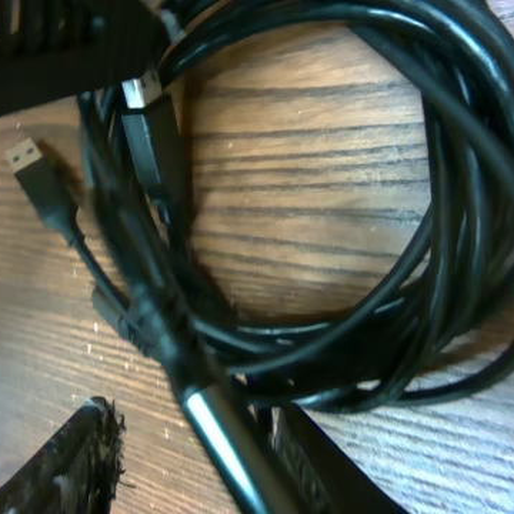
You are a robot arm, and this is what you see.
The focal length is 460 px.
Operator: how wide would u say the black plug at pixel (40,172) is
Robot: About 1.5 centimeters.
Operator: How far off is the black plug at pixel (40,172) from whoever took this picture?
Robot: Close to 17.6 centimeters.
